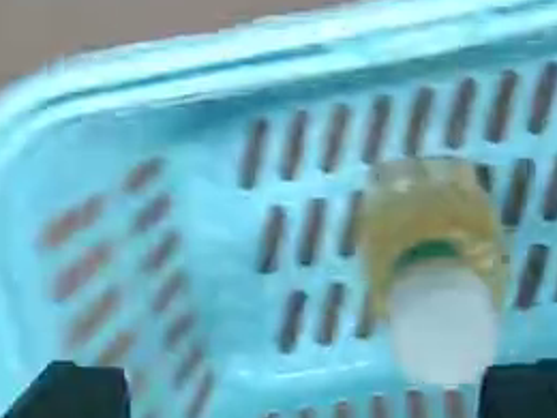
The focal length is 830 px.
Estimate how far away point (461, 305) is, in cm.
28.0
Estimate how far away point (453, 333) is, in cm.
28.0
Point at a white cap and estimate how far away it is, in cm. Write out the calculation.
Pixel: (444, 318)
Opposite edges: (443, 260), (443, 384)
Size in the image = 384 - 260 = 124 px
True size ~ 4.2 cm
Distance from the camera = focal length * true size / size in the image = 830 * 4.2 / 124 = 28.1 cm
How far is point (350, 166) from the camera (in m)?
0.43
